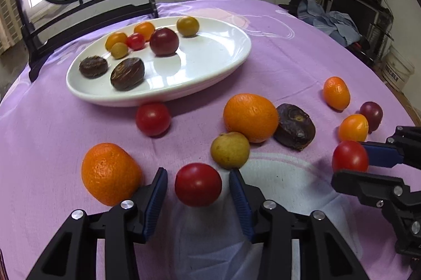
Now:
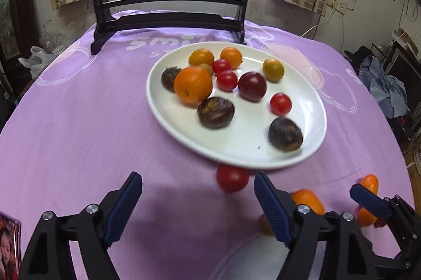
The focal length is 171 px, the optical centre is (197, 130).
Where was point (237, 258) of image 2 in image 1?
[190, 209]
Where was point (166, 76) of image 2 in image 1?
[84, 65]
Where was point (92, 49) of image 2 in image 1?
[31, 77]
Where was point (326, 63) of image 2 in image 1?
[251, 10]
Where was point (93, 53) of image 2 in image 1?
[32, 80]
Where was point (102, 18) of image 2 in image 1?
[33, 46]
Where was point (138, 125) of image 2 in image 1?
[68, 114]
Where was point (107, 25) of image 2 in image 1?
[39, 51]
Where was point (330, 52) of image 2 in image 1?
[255, 2]
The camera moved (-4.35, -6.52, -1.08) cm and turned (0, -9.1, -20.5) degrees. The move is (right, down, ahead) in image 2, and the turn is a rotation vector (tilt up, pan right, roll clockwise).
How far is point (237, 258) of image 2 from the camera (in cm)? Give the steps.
In image 1: (190, 209)
Lens distortion: too large to triangulate
Depth ≈ 12.3 cm
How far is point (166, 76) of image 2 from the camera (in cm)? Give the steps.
In image 1: (84, 65)
Lens distortion: too large to triangulate
Depth ≈ 21.8 cm
